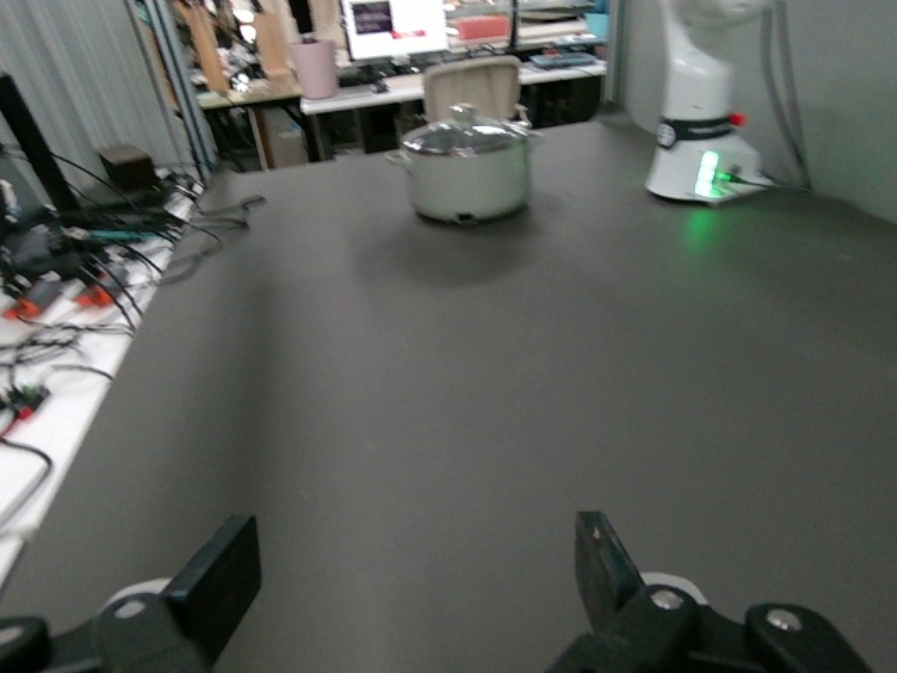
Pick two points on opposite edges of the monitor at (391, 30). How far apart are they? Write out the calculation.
Actual size ≈ 52.0 cm
Edge pixels: (345, 30), (446, 30)
Size in pixels = 446 - 345 = 101 px
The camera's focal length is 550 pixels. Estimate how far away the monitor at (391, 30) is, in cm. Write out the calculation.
Distance from the camera = focal length × actual size / size in pixels = 550 × 52.0 / 101 = 283.2 cm
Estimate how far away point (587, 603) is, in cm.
13.8
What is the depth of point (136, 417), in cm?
62.9
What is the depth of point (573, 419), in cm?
55.9
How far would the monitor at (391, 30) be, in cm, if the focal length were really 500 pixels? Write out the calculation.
Distance from the camera = focal length × actual size / size in pixels = 500 × 52.0 / 101 = 257.4 cm
